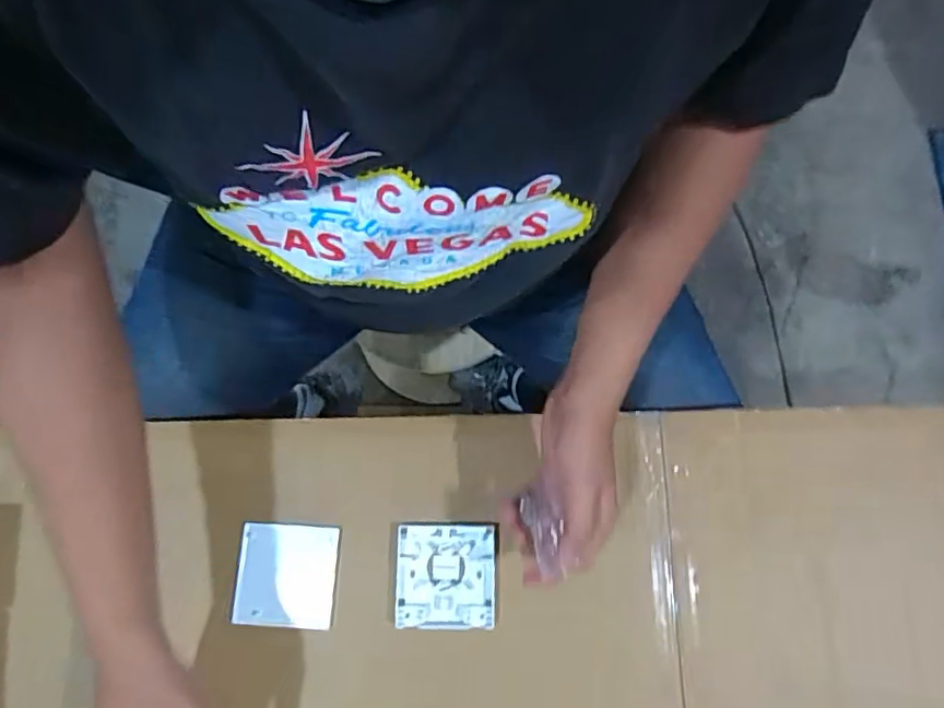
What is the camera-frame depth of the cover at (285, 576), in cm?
57.4
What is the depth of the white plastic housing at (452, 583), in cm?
57.5
